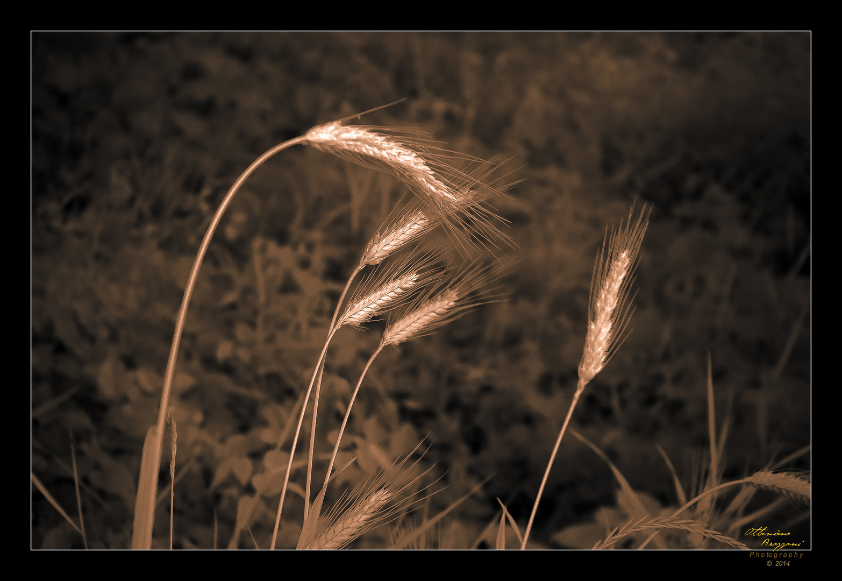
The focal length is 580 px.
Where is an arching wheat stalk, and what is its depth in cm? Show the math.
Location: (604, 318)
Edges: (523, 548), (644, 205)
Size in pixels = sqrt((644 - 523)^2 + (548 - 205)^2) = 364 px
Physical size ≈ 22.2 cm
Depth = focal length * physical size / size in pixels = 580 * 22.2 / 364 = 35.4 cm
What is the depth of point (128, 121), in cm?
37.5
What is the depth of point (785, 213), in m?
0.376
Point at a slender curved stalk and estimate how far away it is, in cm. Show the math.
Location: (188, 295)
Edges: (151, 487), (290, 140)
Size in pixels = sqrt((290 - 151)^2 + (487 - 140)^2) = 374 px
Physical size ≈ 20.0 cm
Depth = focal length * physical size / size in pixels = 580 * 20.0 / 374 = 31.0 cm
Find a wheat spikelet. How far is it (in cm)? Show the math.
Location: (423, 177)
Edges: (326, 123), (513, 244)
Size in pixels = sqrt((513 - 326)^2 + (244 - 123)^2) = 223 px
Physical size ≈ 12.5 cm
Depth = focal length * physical size / size in pixels = 580 * 12.5 / 223 = 32.5 cm
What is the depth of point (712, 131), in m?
0.378
